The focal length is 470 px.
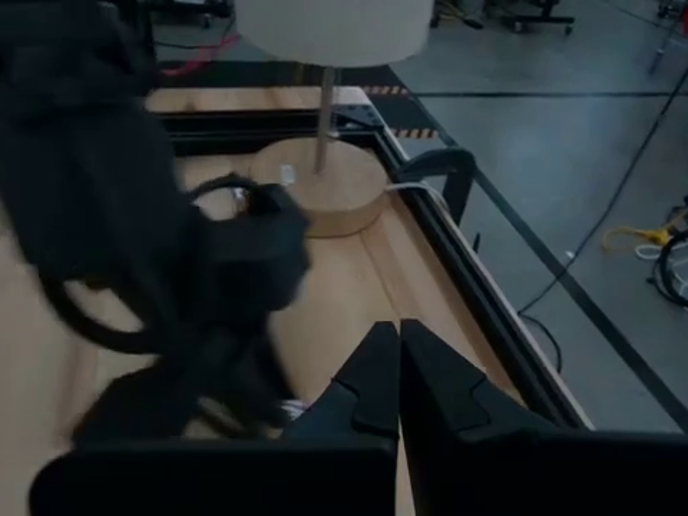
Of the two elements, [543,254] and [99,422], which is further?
[543,254]

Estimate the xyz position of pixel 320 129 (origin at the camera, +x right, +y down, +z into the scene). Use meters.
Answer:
(-0.023, -0.122, 0.444)

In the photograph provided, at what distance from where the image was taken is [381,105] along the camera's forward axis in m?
2.727

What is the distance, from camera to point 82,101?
163 millimetres

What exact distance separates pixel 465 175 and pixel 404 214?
99 mm

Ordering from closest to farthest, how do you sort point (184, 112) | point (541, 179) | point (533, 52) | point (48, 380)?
point (48, 380) < point (184, 112) < point (541, 179) < point (533, 52)

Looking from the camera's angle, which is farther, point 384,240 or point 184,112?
point 184,112

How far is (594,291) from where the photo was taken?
5.597ft

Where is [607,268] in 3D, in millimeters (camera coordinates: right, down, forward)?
(1023, 42, 1813)

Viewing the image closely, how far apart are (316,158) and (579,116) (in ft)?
9.614

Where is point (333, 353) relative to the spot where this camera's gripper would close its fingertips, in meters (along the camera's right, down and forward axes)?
(-0.018, 0.053, 0.242)

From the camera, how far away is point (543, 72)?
3.404 meters

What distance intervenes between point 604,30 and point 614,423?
4.309 metres

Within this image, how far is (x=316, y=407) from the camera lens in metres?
0.066

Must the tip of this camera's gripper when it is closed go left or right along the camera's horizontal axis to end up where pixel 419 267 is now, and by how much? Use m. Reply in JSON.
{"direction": "right", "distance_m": 0.060}

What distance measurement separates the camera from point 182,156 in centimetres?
53.0

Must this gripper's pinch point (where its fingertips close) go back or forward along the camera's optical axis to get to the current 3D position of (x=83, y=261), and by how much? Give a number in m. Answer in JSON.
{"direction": "forward", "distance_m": 0.054}

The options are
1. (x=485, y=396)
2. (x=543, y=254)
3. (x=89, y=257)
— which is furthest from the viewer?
(x=543, y=254)

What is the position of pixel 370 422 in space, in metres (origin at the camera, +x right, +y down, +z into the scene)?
(0.004, 0.022, 0.062)

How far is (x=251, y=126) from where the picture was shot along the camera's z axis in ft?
1.893

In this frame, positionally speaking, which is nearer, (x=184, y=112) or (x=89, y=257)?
(x=89, y=257)

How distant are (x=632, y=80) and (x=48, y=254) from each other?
419.2 cm

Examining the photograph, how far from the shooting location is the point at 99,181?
6.43 inches

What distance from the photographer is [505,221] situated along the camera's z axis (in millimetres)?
1979

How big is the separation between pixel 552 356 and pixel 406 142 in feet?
4.424

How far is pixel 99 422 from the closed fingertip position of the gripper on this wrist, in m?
0.165

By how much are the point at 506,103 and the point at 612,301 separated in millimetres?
1668
